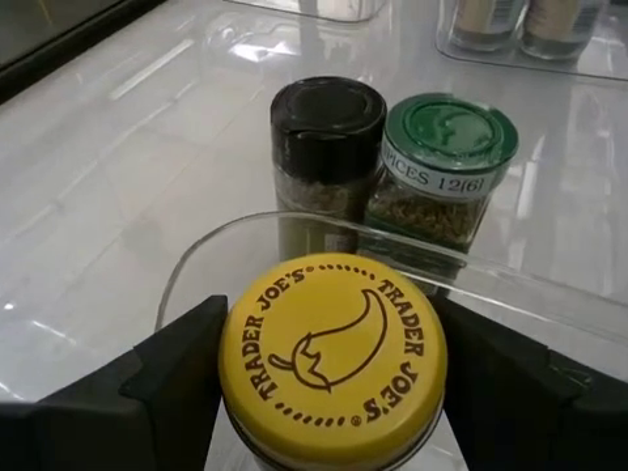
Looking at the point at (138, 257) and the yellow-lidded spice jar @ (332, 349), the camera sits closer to the yellow-lidded spice jar @ (332, 349).
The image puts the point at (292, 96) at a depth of 0.16 meters.
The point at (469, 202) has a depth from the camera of 0.14 meters.
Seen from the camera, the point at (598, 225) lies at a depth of 0.26 meters.
